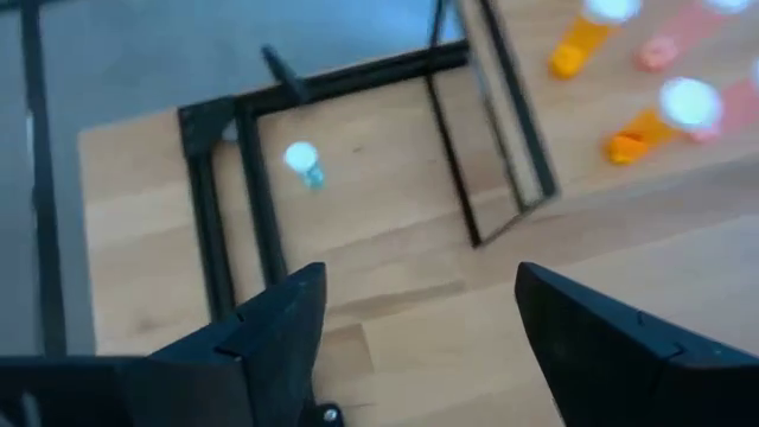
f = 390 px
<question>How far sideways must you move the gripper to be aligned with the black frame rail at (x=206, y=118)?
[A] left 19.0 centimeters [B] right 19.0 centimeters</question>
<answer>[A]</answer>
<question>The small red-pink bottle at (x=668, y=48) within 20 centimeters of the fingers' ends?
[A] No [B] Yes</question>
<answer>[A]</answer>
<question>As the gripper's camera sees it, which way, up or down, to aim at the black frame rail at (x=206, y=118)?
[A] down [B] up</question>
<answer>[B]</answer>
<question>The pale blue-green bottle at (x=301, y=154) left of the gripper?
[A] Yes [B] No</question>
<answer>[A]</answer>
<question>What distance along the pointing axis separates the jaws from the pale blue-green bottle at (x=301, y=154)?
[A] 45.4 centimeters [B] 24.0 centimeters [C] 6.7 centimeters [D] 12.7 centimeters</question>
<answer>[B]</answer>
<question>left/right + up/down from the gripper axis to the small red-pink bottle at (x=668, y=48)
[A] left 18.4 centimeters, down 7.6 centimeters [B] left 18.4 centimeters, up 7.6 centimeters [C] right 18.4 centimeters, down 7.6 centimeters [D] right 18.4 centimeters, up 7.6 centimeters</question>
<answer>[D]</answer>
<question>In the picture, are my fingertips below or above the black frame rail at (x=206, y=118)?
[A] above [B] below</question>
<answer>[B]</answer>
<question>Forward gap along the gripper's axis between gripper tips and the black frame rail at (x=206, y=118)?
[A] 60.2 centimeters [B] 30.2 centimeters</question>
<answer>[B]</answer>
